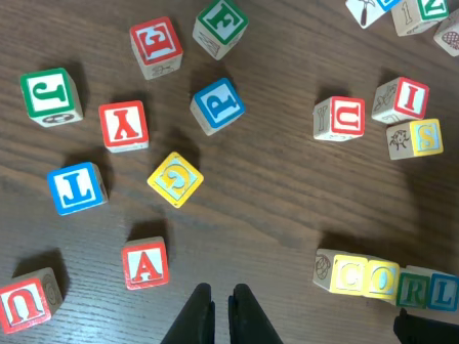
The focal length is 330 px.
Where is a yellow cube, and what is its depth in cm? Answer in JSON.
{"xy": [174, 180], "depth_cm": 23.7}
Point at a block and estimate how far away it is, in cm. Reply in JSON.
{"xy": [27, 300], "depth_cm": 21.6}
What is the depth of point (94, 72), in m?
0.258
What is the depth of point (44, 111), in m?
0.221
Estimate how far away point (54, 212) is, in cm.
24.9
